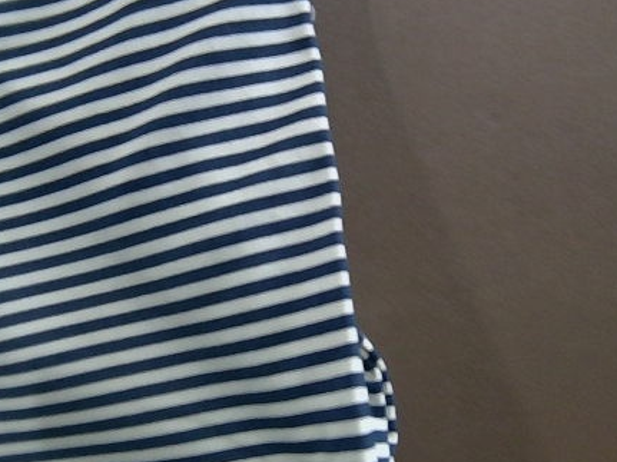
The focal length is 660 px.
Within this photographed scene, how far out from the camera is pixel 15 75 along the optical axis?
0.18 m

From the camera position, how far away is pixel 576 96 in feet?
0.55

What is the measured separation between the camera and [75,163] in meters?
0.17

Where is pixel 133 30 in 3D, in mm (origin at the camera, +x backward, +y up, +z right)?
(-173, 52, -45)

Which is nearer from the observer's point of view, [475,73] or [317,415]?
[317,415]

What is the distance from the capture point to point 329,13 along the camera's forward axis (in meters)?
0.18

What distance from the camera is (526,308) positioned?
168 millimetres

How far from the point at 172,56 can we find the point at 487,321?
0.10 meters

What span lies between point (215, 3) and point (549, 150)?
92mm

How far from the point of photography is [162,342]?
161mm

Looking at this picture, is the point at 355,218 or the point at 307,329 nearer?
the point at 307,329

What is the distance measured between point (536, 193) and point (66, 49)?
129mm

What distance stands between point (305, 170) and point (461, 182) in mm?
42

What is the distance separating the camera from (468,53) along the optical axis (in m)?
0.17

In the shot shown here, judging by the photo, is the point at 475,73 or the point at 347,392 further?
the point at 475,73

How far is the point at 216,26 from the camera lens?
0.17 metres

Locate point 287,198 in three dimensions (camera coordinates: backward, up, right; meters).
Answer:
(-0.159, 0.008, -0.005)

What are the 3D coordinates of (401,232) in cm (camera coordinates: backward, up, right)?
(-17.3, 0.0, 2.4)

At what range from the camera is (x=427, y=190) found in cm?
17.2

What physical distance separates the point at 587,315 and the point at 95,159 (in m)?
0.13

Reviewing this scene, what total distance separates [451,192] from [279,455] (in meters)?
0.08
